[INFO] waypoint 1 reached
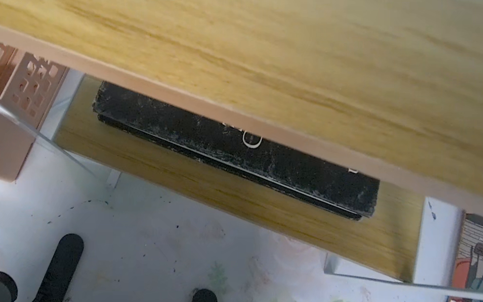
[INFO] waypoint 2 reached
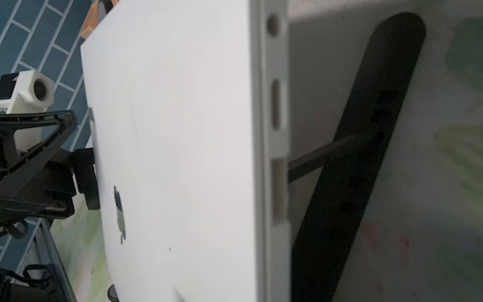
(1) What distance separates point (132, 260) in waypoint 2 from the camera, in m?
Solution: Close to 0.172 m.
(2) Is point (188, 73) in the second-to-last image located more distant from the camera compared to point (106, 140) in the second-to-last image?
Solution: no
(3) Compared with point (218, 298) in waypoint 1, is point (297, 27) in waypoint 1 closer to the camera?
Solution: yes
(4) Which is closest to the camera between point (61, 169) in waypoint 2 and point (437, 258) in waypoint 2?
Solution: Point (437, 258) in waypoint 2 is closest.
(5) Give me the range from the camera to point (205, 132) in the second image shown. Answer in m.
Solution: Its depth is about 0.073 m.
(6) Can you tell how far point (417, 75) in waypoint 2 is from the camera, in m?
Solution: It's roughly 0.186 m from the lens.
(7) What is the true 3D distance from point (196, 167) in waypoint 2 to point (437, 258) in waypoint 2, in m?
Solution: 0.121 m
